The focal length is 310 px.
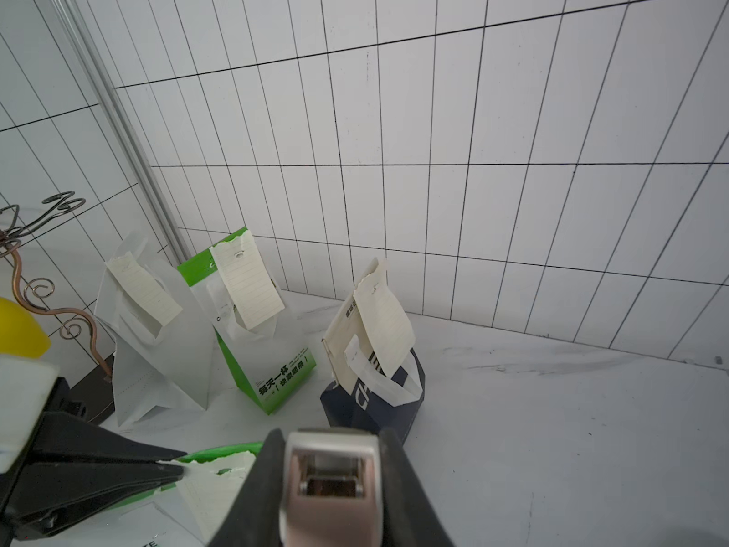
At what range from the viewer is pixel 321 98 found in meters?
0.494

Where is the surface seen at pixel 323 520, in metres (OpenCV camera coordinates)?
(-0.008, 0.046, 0.061)

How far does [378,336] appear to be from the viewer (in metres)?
0.371

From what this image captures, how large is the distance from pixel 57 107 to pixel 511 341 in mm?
971

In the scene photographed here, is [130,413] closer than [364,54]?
No

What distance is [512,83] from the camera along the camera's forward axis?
41.5cm

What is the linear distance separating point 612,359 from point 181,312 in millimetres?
749

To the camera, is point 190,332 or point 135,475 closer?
point 135,475

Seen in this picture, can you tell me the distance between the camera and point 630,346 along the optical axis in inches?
22.44

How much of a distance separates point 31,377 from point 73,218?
69.2 cm

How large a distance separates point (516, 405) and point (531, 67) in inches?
17.26

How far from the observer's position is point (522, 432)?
46.8 centimetres

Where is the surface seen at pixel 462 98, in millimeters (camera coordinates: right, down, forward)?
(133, -226, 439)

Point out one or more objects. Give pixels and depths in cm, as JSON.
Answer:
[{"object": "navy bag", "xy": [348, 417], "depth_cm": 39.2}, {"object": "stapler", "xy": [331, 492], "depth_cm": 6.9}, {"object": "white bag", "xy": [163, 373], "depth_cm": 44.3}]

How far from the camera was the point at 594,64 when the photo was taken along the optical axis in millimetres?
384

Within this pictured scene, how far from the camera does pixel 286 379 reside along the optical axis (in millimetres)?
511

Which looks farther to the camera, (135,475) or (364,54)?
(364,54)

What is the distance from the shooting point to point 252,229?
0.706m
